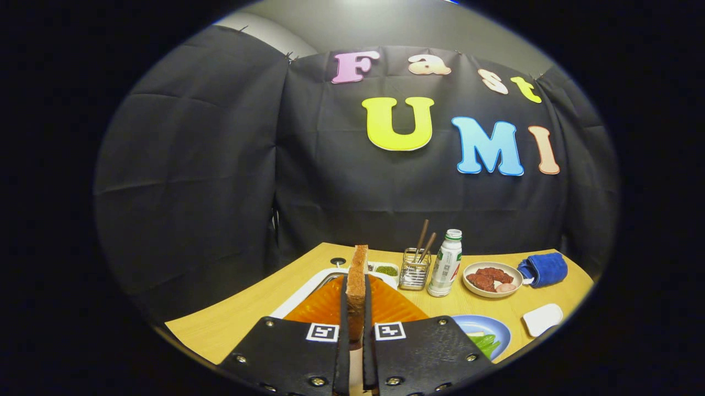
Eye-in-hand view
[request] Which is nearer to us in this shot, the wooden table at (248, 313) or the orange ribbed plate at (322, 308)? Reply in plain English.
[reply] Looking at the wooden table at (248, 313) and the orange ribbed plate at (322, 308), what sits nearer the lens is the orange ribbed plate.
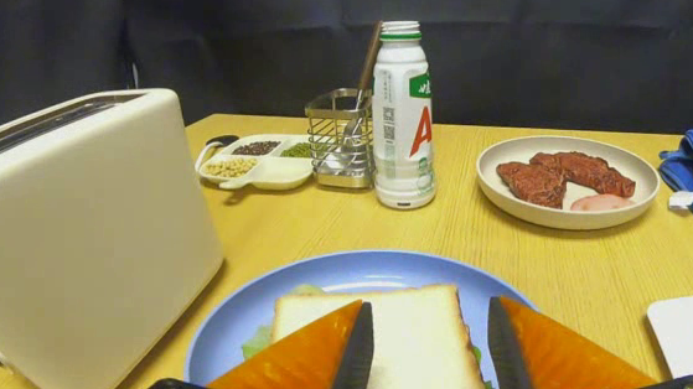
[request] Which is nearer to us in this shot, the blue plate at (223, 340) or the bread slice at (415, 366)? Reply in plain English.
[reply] Looking at the blue plate at (223, 340) and the bread slice at (415, 366), what sits nearer the lens is the bread slice.
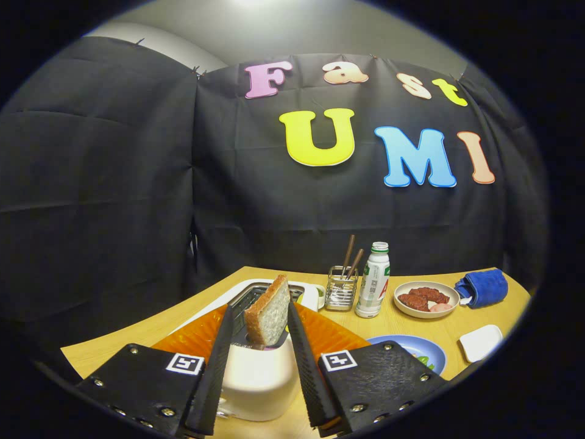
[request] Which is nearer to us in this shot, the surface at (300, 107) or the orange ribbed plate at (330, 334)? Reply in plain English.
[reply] Looking at the surface at (300, 107) and the orange ribbed plate at (330, 334), what sits nearer the lens is the orange ribbed plate at (330, 334).
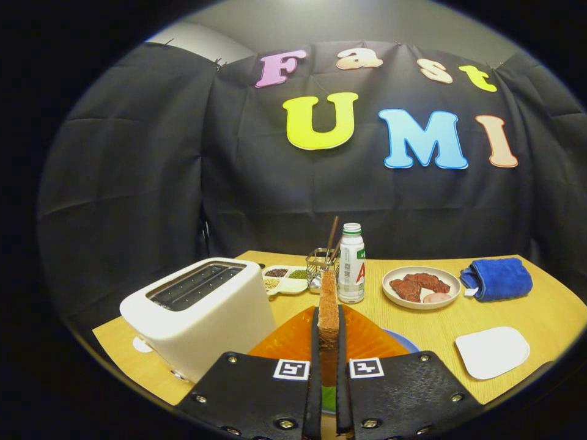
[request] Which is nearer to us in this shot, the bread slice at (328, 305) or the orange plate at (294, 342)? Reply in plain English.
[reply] Looking at the bread slice at (328, 305) and the orange plate at (294, 342), what sits nearer the lens is the orange plate.
